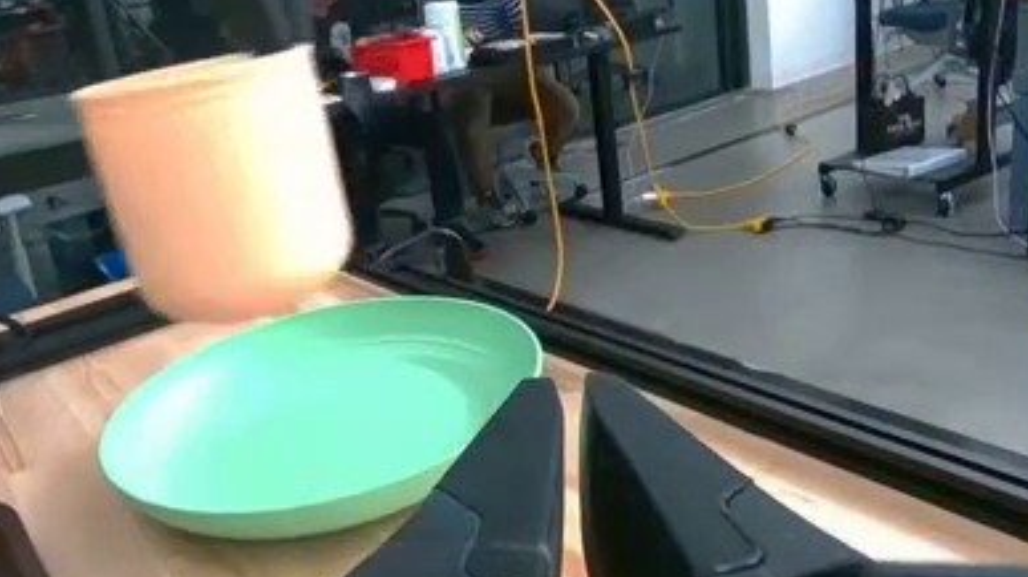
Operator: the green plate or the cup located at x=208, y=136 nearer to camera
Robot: The cup.
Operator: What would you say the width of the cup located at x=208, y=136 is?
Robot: 82mm.
